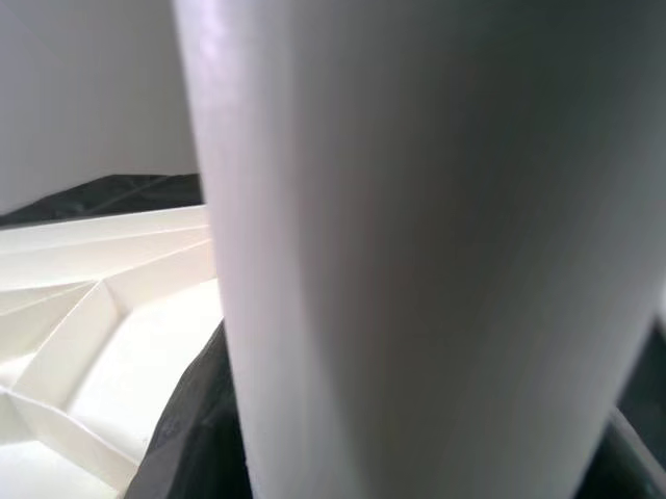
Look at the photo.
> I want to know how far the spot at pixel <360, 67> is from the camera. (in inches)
About 1.6 inches.
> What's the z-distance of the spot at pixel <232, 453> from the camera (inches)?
I'd estimate 2.4 inches.
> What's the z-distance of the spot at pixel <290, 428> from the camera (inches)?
The depth is 2.4 inches.
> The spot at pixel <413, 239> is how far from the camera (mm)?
I'd say 46 millimeters.
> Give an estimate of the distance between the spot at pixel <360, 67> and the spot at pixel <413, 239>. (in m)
Somewhere around 0.019 meters.
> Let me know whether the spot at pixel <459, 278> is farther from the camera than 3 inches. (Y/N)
N
